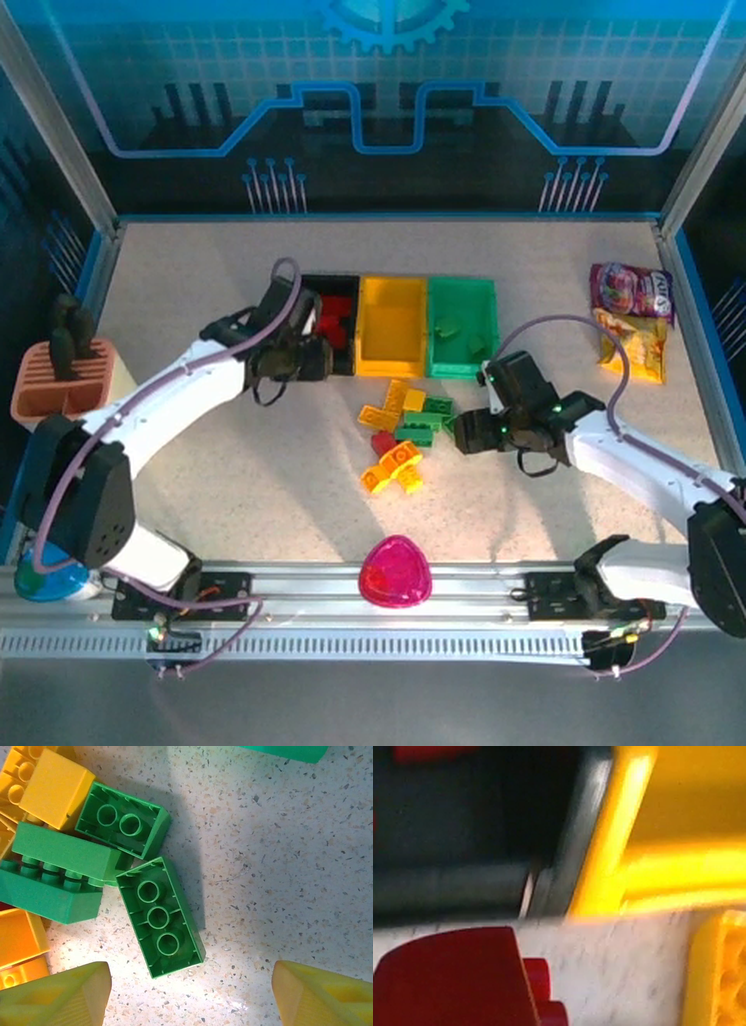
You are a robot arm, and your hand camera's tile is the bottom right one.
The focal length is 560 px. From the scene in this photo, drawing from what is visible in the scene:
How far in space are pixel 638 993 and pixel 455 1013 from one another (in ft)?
0.566

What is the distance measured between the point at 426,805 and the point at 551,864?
2.50 inches

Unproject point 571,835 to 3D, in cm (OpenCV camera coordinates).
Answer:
(0.3, -1.4, 16.5)

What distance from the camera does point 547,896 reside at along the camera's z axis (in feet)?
0.596

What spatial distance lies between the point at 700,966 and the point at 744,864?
47mm

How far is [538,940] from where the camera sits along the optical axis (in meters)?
0.222

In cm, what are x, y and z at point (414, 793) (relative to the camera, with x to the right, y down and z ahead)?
(-5.5, -3.5, 20.7)

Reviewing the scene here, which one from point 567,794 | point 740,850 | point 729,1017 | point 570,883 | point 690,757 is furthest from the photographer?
point 690,757

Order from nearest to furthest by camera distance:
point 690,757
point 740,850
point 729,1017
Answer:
1. point 740,850
2. point 729,1017
3. point 690,757

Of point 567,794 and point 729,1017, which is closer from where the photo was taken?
point 567,794

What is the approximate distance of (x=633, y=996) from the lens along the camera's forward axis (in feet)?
0.768

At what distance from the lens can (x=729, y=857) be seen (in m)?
0.202

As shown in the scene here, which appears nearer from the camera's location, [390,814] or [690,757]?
[390,814]

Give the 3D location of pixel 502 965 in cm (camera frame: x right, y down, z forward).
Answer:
(-0.8, 1.2, 8.3)

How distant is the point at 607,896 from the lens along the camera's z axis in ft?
0.620

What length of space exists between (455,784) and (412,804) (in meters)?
0.018

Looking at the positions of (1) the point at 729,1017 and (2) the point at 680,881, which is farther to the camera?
(1) the point at 729,1017

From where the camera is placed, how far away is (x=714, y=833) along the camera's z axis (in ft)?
0.812

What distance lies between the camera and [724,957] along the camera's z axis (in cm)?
23.0

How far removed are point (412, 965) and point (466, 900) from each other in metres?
0.095

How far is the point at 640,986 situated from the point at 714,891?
5.1 cm

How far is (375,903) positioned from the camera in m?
0.166

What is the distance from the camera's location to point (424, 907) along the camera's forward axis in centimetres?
17.4
